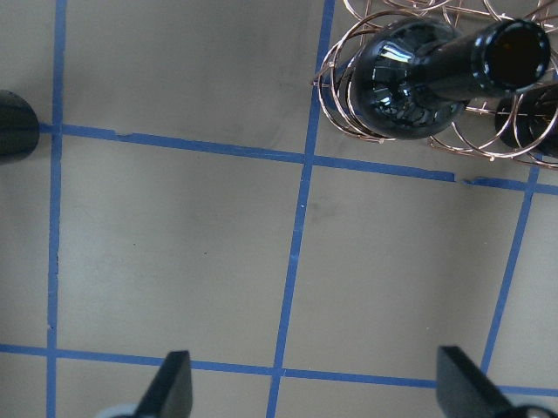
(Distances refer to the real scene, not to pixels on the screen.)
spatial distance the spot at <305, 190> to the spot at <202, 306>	17 centimetres.
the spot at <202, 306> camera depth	43 centimetres.
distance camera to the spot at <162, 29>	37 centimetres.
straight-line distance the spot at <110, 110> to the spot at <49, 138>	7 centimetres.
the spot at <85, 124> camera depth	39 centimetres.
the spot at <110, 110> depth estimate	39 centimetres.
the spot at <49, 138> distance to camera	39 centimetres.
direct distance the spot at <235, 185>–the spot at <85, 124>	15 centimetres.
